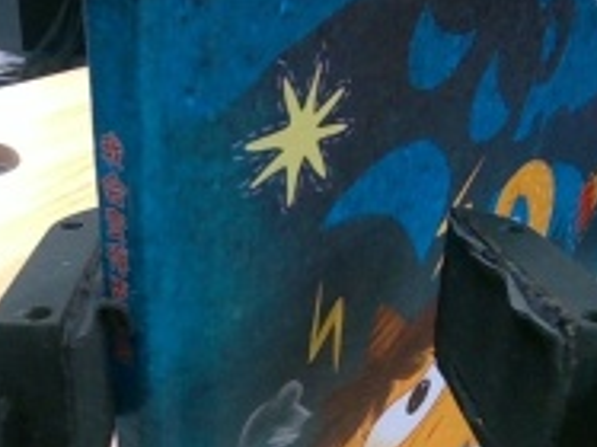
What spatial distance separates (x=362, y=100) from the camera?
8.3cm

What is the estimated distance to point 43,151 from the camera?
455 millimetres

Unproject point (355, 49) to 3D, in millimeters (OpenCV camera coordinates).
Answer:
(6, -19, 79)

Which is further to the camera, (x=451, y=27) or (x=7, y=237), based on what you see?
(x=7, y=237)

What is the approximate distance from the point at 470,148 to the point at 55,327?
0.231 ft

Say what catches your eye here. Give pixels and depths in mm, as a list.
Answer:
- book (317,129): 78 mm

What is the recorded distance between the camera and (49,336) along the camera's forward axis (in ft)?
0.220

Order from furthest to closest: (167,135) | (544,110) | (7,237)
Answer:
(7,237) → (544,110) → (167,135)

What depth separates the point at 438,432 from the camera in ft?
0.528

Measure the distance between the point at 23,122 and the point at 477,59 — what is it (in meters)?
0.446

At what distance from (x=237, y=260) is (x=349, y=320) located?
29mm

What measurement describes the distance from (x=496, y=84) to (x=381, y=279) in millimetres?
35

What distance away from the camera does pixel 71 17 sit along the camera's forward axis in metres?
1.741

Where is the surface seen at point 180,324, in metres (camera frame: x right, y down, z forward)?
(-0.013, 0.011, 0.072)

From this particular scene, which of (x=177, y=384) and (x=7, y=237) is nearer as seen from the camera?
(x=177, y=384)

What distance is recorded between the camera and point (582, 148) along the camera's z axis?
0.163 m

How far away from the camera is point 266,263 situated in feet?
0.259

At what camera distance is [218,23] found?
0.205 feet
